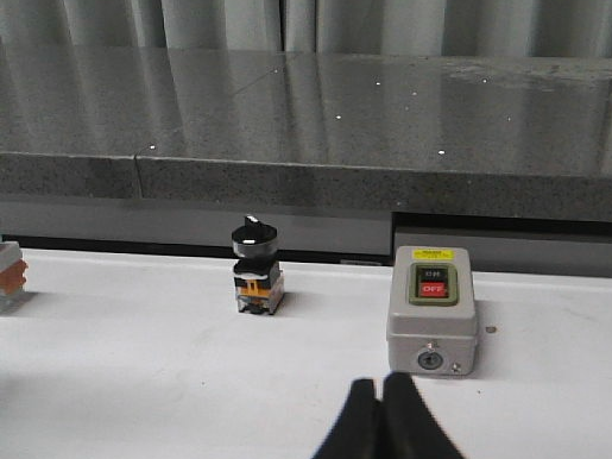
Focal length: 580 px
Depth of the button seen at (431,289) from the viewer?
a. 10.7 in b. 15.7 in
b

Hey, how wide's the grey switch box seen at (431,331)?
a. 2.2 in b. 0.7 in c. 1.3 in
a

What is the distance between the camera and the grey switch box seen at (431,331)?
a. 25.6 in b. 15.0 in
b

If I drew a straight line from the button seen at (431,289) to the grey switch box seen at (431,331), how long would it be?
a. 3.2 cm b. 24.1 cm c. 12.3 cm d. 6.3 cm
a

